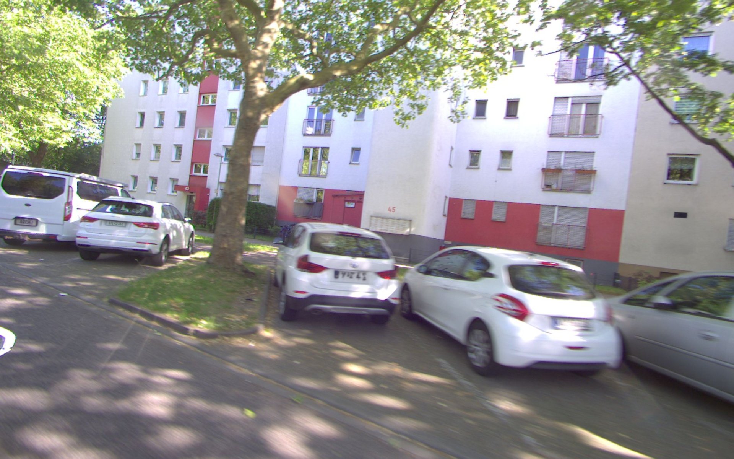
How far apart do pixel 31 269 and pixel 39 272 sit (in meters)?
0.41

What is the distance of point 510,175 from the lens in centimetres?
2065

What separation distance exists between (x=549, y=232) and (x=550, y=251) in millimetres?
957

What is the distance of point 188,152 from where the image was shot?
102 ft

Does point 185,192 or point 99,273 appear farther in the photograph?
point 185,192

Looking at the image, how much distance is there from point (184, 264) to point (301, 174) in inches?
687

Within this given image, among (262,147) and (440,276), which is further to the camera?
(262,147)

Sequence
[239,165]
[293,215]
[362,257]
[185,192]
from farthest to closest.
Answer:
[185,192] > [293,215] > [239,165] > [362,257]

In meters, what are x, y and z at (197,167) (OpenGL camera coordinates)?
(-14.26, 5.81, -31.49)

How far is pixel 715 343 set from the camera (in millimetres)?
4067

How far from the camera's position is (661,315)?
471 centimetres

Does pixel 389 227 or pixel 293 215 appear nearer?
pixel 389 227

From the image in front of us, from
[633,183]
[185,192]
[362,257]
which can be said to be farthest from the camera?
[185,192]

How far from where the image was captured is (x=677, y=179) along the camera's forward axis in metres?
21.3

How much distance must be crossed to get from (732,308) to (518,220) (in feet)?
55.9

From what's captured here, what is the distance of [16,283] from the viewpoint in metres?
6.41

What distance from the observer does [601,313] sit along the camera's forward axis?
4329 mm

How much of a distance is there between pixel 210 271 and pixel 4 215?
6174mm

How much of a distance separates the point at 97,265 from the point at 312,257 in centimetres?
664

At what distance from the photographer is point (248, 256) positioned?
43.9ft

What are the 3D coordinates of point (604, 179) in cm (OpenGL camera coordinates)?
(1179, 288, -1883)

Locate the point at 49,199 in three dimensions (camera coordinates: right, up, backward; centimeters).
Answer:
(-815, 100, -965)

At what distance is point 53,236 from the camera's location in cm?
969
